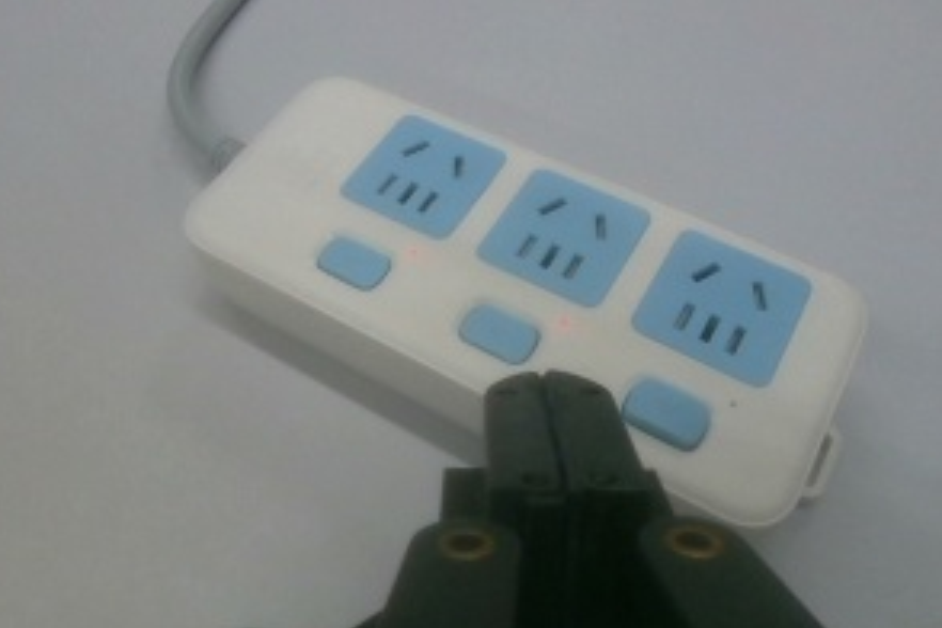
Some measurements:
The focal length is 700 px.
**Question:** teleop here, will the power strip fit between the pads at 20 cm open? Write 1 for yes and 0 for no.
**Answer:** 1

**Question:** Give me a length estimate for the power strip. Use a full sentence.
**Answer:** The longest visible dimension of the power strip is 16.2 cm.

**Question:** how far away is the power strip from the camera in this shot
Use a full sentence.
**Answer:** The distance from the camera to the power strip is 17.1 cm.

